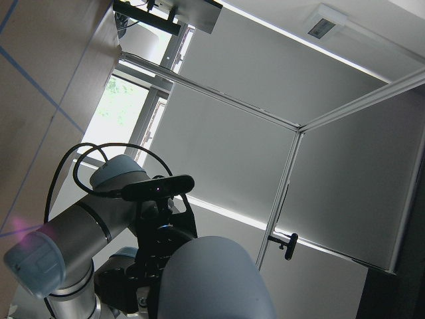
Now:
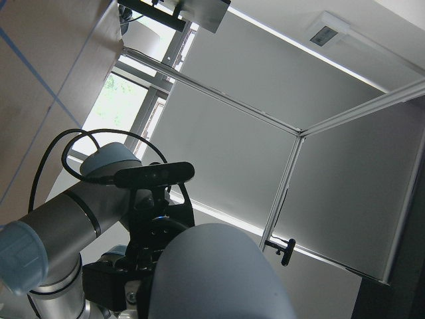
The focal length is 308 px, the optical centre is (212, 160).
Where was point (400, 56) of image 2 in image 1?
[399, 46]
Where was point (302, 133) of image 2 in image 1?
[301, 128]
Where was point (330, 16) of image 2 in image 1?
[327, 9]
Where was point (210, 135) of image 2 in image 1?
[211, 132]
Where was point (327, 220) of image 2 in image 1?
[332, 213]
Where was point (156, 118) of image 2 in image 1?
[158, 118]
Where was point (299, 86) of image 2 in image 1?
[298, 79]
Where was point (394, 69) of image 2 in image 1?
[393, 59]
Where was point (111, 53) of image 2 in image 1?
[110, 59]
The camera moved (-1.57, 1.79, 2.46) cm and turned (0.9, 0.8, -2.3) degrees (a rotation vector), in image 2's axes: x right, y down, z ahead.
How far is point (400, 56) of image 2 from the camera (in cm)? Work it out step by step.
In image 1: (399, 46)
Lens distortion: small
Corrected for the turn = (399, 46) rotated by (-0.9, -0.8, 2.3) degrees = (396, 60)
Parallax in x = 396 - 400 = -4 px, too small to triangulate
Depth ≈ 248.4 cm
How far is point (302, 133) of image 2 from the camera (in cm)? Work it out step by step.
In image 1: (301, 128)
Lens distortion: small
Corrected for the turn = (301, 128) rotated by (-0.9, -0.8, 2.3) degrees = (297, 136)
Parallax in x = 297 - 302 = -5 px, too small to triangulate
Depth ≈ 143.2 cm
